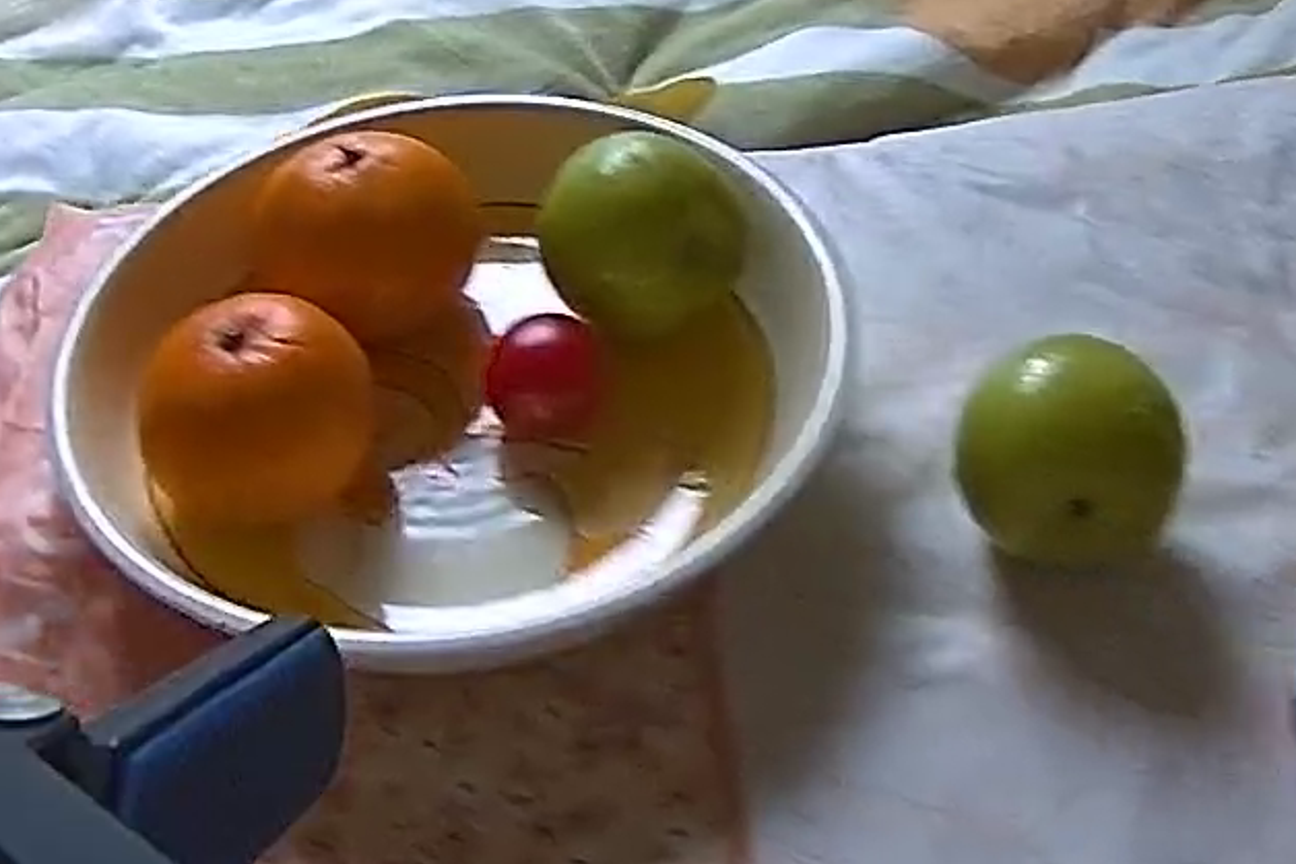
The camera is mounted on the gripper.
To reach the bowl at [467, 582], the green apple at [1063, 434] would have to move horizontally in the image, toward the left.
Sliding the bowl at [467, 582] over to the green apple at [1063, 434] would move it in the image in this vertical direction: up.
